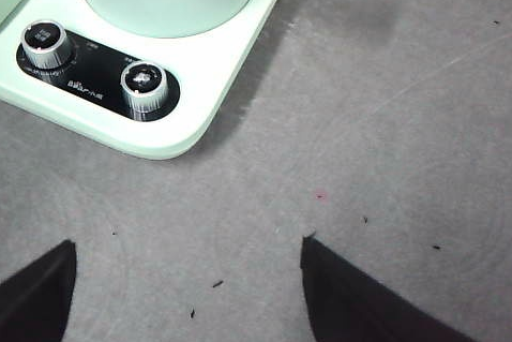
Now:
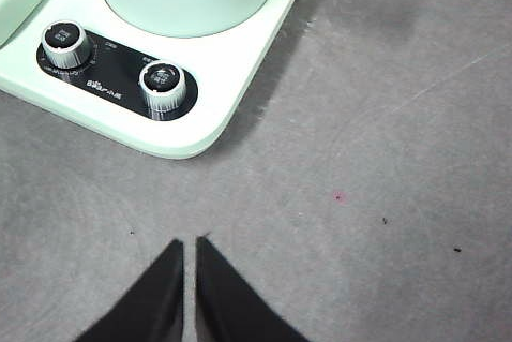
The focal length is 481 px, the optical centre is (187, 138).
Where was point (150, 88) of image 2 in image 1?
[132, 89]
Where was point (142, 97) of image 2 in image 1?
[124, 97]
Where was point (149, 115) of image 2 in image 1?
[131, 115]
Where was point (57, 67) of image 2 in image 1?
[37, 67]
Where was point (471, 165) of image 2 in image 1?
[450, 164]
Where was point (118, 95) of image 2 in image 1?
[99, 96]
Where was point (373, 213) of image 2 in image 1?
[354, 212]
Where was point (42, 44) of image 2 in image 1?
[22, 44]
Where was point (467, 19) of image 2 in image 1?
[445, 20]
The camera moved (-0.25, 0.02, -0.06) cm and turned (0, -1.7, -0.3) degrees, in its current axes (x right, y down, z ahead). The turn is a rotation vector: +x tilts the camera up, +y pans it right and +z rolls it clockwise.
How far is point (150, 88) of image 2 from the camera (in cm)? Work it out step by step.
Same point in image 1: (132, 89)
Lens distortion: small
Corrected for the turn = (132, 89) rotated by (0, 1.7, 0.3) degrees = (147, 89)
Shift in x = 147 - 150 = -3 px, too small to triangulate
Estimated depth ≈ 34.2 cm
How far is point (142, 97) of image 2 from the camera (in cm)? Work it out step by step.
Same point in image 1: (124, 97)
Lens distortion: small
Corrected for the turn = (124, 97) rotated by (0, 1.7, 0.3) degrees = (139, 97)
Shift in x = 139 - 142 = -3 px, too small to triangulate
Estimated depth ≈ 35.2 cm
